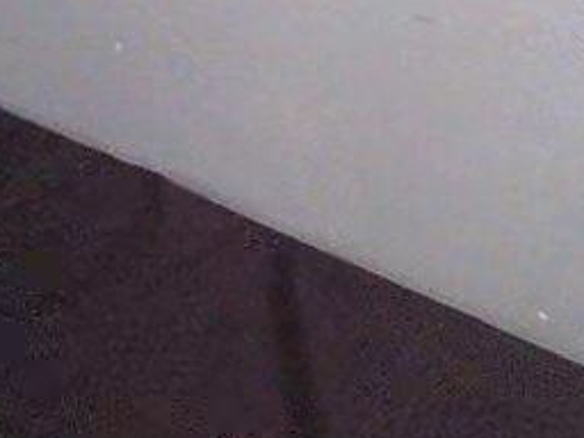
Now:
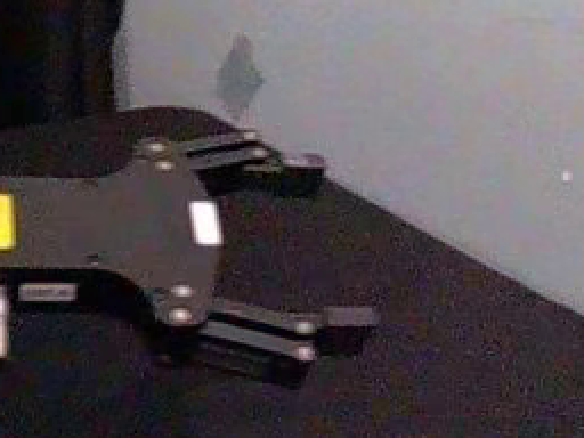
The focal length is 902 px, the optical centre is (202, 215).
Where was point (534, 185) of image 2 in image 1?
[97, 59]
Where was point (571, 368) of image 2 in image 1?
[133, 221]
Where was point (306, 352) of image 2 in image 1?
out of view
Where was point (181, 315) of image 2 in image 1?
out of view
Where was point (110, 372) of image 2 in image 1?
out of view
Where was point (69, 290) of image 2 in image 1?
out of view
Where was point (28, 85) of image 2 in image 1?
out of view
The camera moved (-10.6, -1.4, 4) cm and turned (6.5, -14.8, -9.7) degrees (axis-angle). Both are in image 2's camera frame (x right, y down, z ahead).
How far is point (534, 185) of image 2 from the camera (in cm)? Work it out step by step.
Match in image 1: (97, 59)
Lens distortion: small
Corrected for the turn = (97, 59) rotated by (-6.5, 14.8, 9.7) degrees = (349, 167)
Disparity in x = 349 - 534 = -185 px
Pixels from centre = 349 - 202 = 147 px
Depth = (focal length * move right - pixels from centre * move ahead) / disparity = (902 * (-10.6) - 147 * 4) / (-185) = (-9561.2 - 588) / (-185) = -10149.2 / (-185) = 54.9 cm
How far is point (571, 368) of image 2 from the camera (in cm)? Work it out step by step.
Match in image 1: (133, 221)
Lens distortion: small
Corrected for the turn = (133, 221) rotated by (-6.5, 14.8, 9.7) degrees = (359, 333)
Disparity in x = 359 - 571 = -212 px
Pixels from centre = 359 - 202 = 157 px
Depth = (focal length * move right - pixels from centre * move ahead) / disparity = (902 * (-10.6) - 157 * 4) / (-212) = (-9561.2 - 628) / (-212) = -10189.2 / (-212) = 48.1 cm
